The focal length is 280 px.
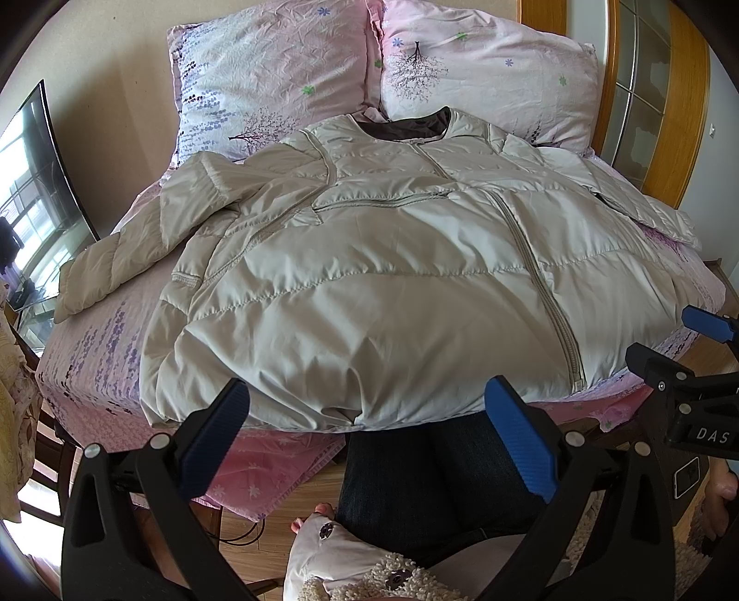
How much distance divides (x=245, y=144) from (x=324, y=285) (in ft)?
1.50

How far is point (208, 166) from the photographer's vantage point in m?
0.31

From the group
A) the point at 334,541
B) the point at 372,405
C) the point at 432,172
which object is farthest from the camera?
the point at 432,172

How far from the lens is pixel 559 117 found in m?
0.41

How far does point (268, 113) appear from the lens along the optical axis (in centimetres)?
42.5

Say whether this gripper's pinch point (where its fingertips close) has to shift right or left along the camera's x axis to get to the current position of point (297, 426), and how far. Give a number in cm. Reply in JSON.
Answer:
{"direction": "left", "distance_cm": 3.5}

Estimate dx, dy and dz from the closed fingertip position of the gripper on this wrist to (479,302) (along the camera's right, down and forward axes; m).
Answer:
(0.068, -0.035, 0.033)

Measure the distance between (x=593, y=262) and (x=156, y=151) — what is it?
93.7cm

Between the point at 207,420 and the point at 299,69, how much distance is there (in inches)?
22.99

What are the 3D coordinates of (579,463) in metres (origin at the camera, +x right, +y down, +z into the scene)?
(0.057, 0.043, 0.051)

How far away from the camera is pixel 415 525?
257 mm

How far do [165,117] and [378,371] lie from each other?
820 mm

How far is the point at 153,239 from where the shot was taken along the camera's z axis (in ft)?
0.89

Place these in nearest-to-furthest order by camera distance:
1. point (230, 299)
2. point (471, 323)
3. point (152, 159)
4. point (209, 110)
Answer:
1. point (471, 323)
2. point (230, 299)
3. point (209, 110)
4. point (152, 159)

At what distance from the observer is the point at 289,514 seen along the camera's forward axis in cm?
65.1

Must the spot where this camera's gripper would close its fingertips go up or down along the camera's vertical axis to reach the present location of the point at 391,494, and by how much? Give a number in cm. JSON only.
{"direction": "down", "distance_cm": 20.4}

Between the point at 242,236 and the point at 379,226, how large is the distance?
12.0 cm

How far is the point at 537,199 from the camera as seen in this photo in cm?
23.2

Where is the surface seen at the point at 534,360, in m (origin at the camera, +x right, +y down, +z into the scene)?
(0.095, 0.033, 0.139)

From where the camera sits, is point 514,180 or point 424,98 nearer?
point 514,180

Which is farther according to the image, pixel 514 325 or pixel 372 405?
pixel 514 325

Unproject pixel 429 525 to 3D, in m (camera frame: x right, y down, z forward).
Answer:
(0.075, 0.266, 0.257)

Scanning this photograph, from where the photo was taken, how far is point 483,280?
181mm

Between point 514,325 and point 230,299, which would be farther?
point 230,299

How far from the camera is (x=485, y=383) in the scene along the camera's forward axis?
0.13 meters

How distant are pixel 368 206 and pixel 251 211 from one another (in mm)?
138

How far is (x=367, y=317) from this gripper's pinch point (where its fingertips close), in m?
0.03
